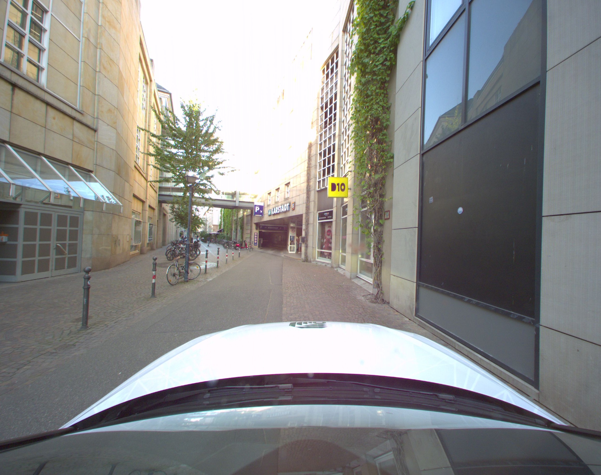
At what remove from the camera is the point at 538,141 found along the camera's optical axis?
2176 mm

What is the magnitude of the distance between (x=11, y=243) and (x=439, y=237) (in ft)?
37.0

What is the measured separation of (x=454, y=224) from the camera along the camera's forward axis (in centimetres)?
329

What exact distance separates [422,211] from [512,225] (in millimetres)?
1675

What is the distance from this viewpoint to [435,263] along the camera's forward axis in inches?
145

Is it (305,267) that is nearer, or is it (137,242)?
(305,267)

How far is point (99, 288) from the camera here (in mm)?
6409

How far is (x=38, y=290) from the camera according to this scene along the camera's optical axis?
600cm

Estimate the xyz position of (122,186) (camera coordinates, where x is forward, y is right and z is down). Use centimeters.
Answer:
(1084, -880, -237)

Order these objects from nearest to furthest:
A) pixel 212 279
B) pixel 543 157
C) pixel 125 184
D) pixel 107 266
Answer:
1. pixel 543 157
2. pixel 212 279
3. pixel 107 266
4. pixel 125 184

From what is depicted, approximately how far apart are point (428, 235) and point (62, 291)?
29.5 feet

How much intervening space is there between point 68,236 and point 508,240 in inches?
480

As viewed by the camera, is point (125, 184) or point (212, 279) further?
point (125, 184)

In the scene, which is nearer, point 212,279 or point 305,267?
point 212,279

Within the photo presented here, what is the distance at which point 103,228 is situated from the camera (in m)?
9.22

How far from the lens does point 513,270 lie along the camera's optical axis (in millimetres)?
2353

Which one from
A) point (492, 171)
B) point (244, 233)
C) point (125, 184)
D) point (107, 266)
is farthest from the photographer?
point (244, 233)

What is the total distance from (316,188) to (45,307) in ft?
41.0

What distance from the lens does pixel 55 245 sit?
766 cm

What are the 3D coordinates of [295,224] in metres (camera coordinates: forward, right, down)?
(21.36, -0.90, -1.08)

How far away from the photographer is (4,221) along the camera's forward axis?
21.9 ft

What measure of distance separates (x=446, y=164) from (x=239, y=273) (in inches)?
350

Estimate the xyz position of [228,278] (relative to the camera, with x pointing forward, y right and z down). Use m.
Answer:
(8.66, -2.91, 1.62)
